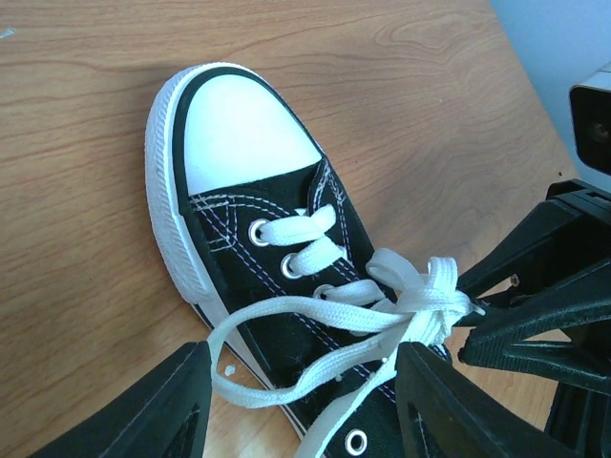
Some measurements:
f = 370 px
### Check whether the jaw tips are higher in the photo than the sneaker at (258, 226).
No.

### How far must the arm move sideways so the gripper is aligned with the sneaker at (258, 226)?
Should be 0.016m left.

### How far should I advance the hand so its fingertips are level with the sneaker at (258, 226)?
0.046m forward.

